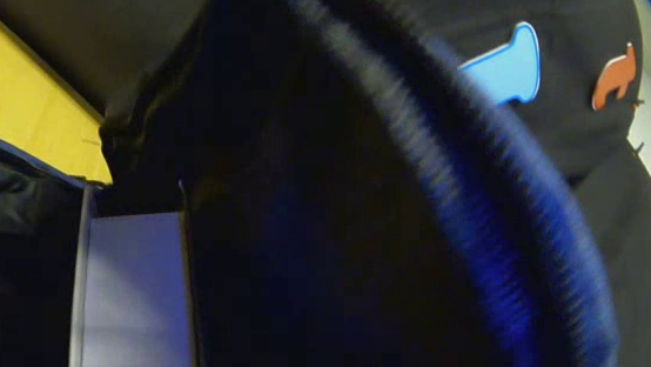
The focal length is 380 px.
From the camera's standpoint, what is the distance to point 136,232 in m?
0.088

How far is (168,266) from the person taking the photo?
8.5 centimetres

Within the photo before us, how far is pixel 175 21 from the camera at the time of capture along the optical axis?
30.4 cm

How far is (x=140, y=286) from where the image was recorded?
0.078 meters

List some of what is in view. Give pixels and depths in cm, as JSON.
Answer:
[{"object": "book", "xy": [135, 352], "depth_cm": 6.7}]

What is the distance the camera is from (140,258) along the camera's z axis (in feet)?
0.273

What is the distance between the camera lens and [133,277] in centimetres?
7.9

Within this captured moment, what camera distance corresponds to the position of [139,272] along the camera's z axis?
0.264 feet

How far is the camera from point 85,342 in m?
0.063
